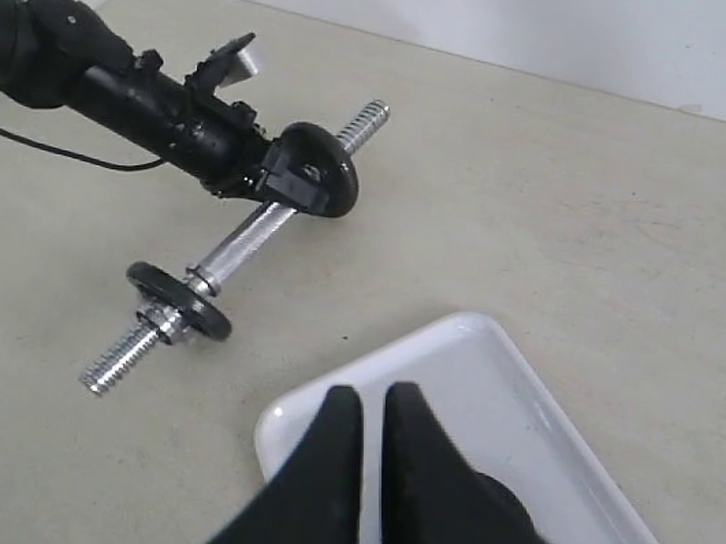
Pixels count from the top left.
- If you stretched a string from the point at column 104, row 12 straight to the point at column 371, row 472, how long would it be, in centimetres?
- 106 centimetres
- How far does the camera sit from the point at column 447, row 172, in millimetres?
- 636 millimetres
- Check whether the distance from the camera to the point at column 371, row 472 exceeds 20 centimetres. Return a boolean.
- false
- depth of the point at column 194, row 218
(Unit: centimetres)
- 67 centimetres
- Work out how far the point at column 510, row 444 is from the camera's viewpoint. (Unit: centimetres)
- 45 centimetres
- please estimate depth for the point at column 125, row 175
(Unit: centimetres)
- 74 centimetres
